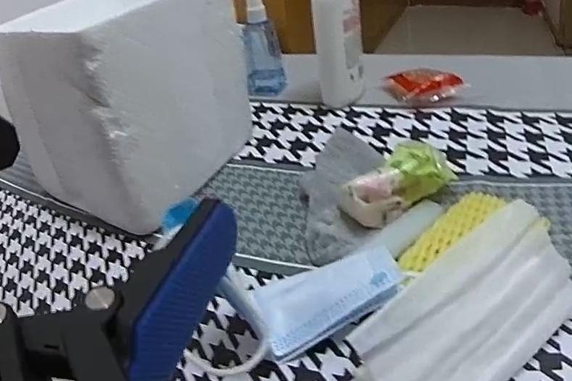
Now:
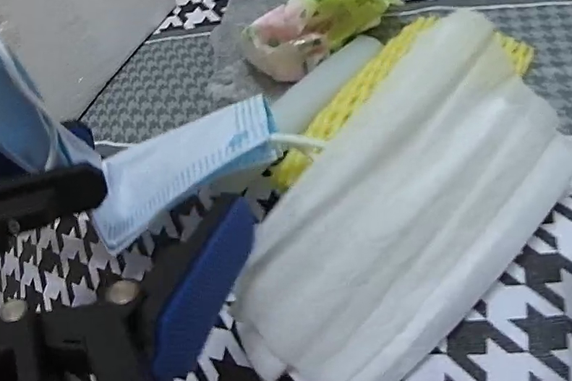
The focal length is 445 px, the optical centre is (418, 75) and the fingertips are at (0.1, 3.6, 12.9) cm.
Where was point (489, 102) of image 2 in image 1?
[531, 259]
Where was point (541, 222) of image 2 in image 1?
[552, 334]
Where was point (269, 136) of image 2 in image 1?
[400, 276]
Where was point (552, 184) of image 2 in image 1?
[561, 311]
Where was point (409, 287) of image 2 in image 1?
[473, 364]
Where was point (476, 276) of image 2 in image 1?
[512, 361]
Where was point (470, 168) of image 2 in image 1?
[516, 298]
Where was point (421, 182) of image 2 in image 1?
[489, 302]
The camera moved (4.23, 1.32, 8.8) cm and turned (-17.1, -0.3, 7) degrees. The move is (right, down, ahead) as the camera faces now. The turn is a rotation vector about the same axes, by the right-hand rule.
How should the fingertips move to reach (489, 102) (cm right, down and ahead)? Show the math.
Same point in image 1: (531, 259)
Lens distortion: too large to triangulate
Estimated depth ~ 13.5 cm
Right of the camera = (x - centre x) * depth / focal length = (489 - 418) * 13.5 / 445 = 2.2 cm
Down from the camera = (y - centre y) * depth / focal length = (102 - 75) * 13.5 / 445 = 0.8 cm
Offset = (right, down, depth) - fingertips = (2.2, 0.8, 13.5) - (0.1, 3.6, 12.9) = (2.1, -2.8, 0.6) cm
Between the fingers? no
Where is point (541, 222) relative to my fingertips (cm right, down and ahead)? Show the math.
Same point in image 1: (552, 334)
Lens distortion: too large to triangulate
Estimated depth ~ 13.5 cm
Right of the camera ~ 4.0 cm
Down from the camera ~ 4.8 cm
Offset = (right, down, depth) - fingertips = (4.0, 4.8, 13.5) - (0.1, 3.6, 12.9) = (3.9, 1.2, 0.6) cm
Between the fingers? maybe
